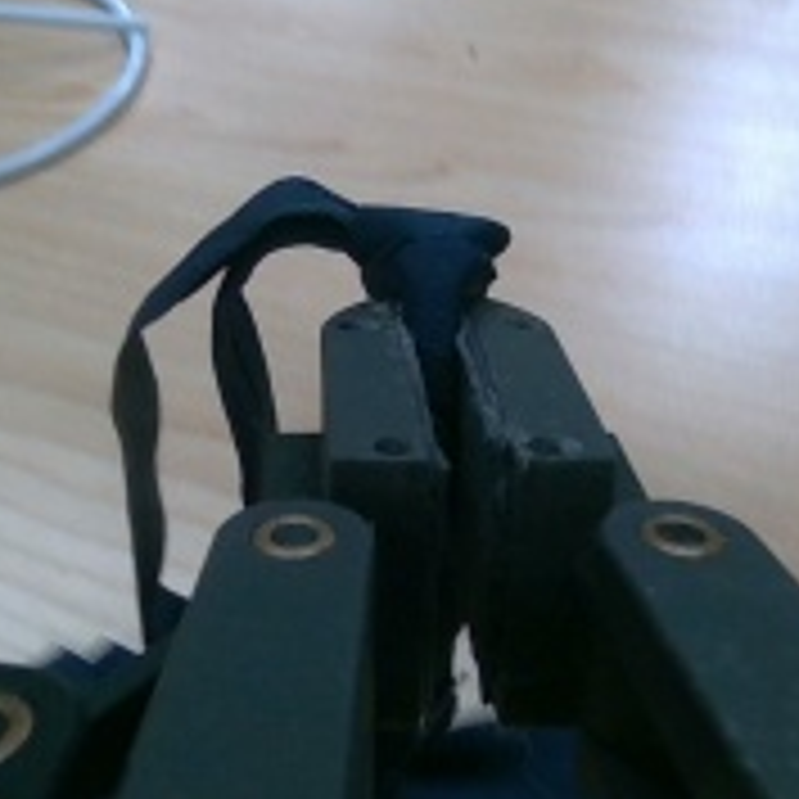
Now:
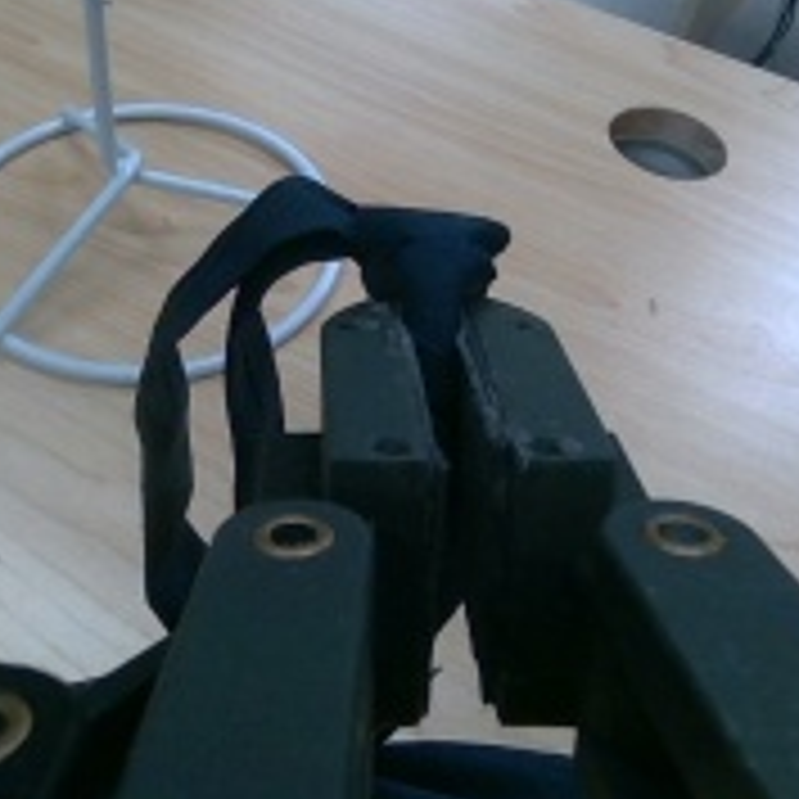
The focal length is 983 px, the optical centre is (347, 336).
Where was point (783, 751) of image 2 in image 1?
on the gripper
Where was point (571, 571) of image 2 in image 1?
on the gripper
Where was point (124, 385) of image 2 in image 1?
out of view
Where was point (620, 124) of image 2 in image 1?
out of view
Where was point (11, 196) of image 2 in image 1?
out of view
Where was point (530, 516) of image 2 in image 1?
on the gripper
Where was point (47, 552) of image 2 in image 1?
out of view
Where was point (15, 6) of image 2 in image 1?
out of view
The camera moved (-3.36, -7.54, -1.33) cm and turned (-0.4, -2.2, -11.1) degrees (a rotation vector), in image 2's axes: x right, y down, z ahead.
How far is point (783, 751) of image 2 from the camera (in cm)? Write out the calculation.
In image 1: it moves with the camera, so can't triangulate
Estimated depth ≈ 5.2 cm
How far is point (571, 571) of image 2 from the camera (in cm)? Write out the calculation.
In image 1: it moves with the camera, so can't triangulate
Estimated depth ≈ 7.9 cm
